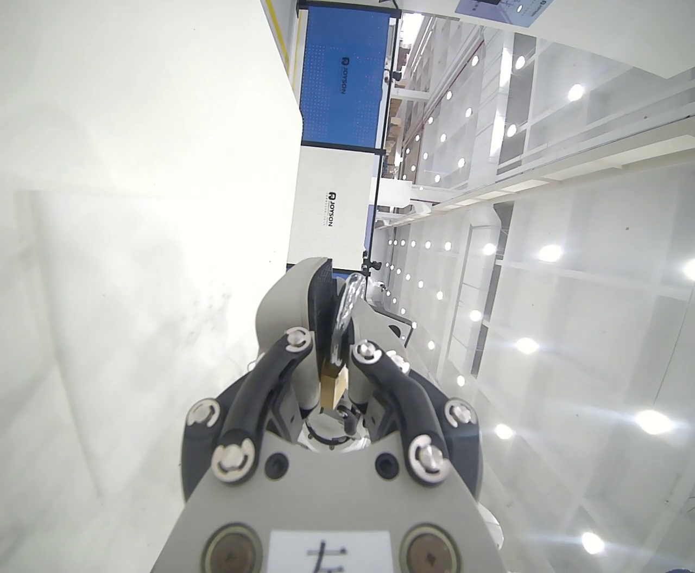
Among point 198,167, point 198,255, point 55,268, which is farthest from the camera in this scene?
point 198,255

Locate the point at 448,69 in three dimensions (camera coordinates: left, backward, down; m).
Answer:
(-3.745, -8.322, -7.322)

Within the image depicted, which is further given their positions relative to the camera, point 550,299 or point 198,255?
point 550,299

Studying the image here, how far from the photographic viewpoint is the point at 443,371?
9.152m

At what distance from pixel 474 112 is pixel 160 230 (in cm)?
1009.4

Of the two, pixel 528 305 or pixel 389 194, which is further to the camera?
pixel 389 194

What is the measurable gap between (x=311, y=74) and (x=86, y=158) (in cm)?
331.6

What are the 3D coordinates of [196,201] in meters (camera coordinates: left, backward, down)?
(0.124, -0.225, -0.076)

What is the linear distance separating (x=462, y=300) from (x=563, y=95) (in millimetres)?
5728

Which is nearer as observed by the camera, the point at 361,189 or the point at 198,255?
the point at 198,255

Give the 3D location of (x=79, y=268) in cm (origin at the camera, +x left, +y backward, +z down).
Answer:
(13.4, -12.7, -0.9)

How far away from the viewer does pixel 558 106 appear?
15.838 ft

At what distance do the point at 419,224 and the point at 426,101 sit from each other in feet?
16.327

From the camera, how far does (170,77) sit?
0.165 m

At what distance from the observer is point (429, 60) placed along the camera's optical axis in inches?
382.29

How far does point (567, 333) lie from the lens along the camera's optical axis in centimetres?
500.8

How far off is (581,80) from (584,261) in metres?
3.408

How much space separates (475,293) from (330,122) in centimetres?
711.8

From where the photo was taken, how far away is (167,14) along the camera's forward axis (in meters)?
0.148

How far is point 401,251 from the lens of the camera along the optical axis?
11.699m

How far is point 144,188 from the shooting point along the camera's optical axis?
0.163 m

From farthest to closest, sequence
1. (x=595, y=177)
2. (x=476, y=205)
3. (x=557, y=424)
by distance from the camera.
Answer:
(x=476, y=205) > (x=557, y=424) > (x=595, y=177)

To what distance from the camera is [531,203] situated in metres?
6.078
